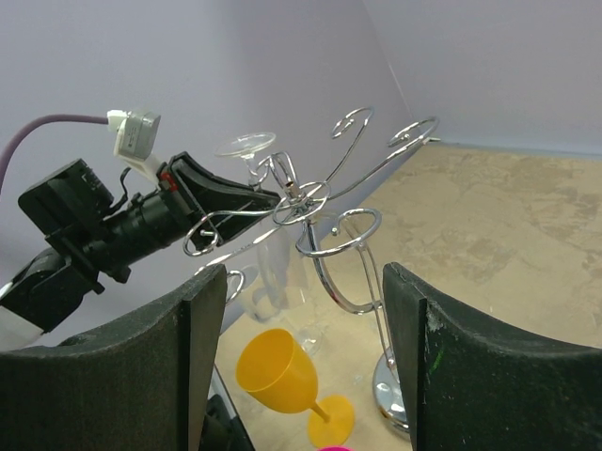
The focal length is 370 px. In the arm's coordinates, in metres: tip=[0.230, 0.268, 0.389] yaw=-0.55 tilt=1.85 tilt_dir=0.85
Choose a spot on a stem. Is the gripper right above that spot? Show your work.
Stem: pixel (314, 408)
Spot straight below the gripper: below the picture
Gap right in the picture ≈ -0.171 m
Gap up in the picture ≈ 0.160 m
Picture right, in the arm's axes = (cos(yaw), sin(yaw)) = (cos(-0.55), sin(-0.55)) = (0.853, -0.523)
Picture up, in the arm's axes = (-sin(yaw), cos(yaw)) = (0.523, 0.853)
Move = gap right · picture right + gap up · picture up = -0.171 · (0.853, -0.523) + 0.160 · (0.523, 0.853) = (-0.062, 0.226) m
Target = tip + move = (0.230, 0.268) + (-0.062, 0.226) = (0.168, 0.494) m
Distance to move = √((-0.062)² + 0.226²) = 0.234 m
Lined up (within 0.02 m)? 0.234 ≥ 0.02, so no
